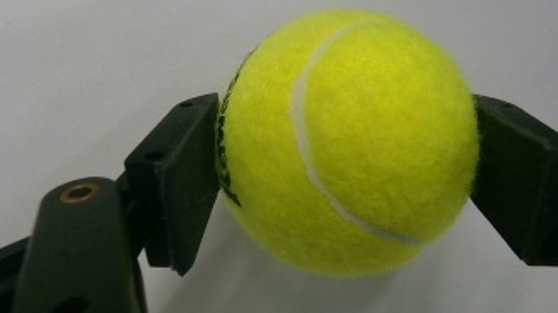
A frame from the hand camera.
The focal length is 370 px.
What width must the gripper clear to close on the tennis ball?
[A] 6.6 cm
[B] 3.3 cm
=> A
